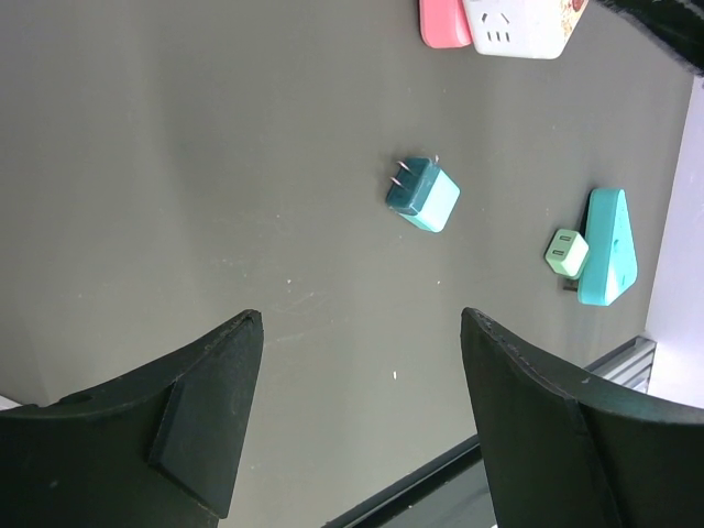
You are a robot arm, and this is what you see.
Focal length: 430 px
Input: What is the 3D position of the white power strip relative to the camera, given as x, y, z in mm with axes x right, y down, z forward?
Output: (94, -147, 264)
